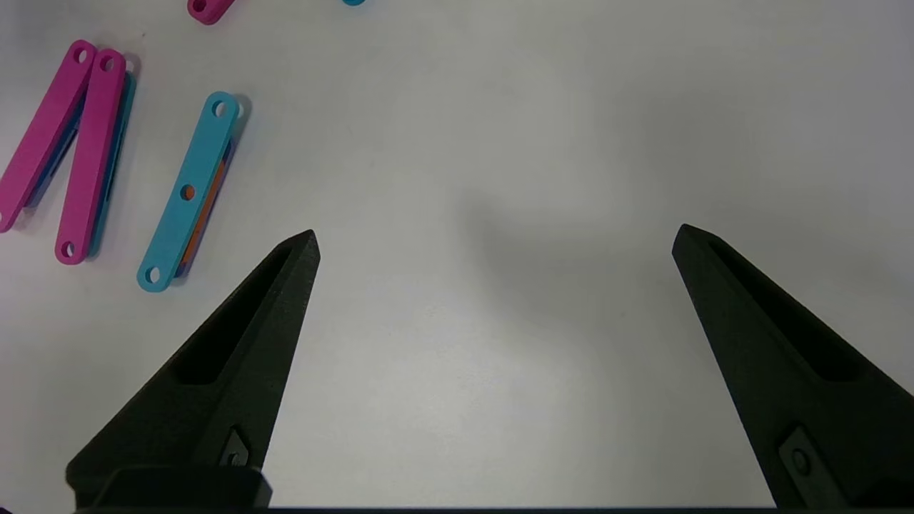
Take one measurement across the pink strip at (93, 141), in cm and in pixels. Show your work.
Actual size: about 12.8 cm
Endpoints: (69, 264), (112, 50)
Apparent size = sqrt((112 - 69)^2 + (264 - 50)^2) = 218 px
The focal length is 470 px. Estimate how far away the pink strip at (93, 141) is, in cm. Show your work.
Depth = focal length * actual size / apparent size = 470 * 12.8 / 218 = 27.6 cm
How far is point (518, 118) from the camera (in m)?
0.239
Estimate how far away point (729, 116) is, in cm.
22.1
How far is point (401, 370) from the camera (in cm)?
24.1
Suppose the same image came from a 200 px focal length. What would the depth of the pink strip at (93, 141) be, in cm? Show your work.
Depth = focal length * actual size / apparent size = 200 * 12.8 / 218 = 11.7 cm
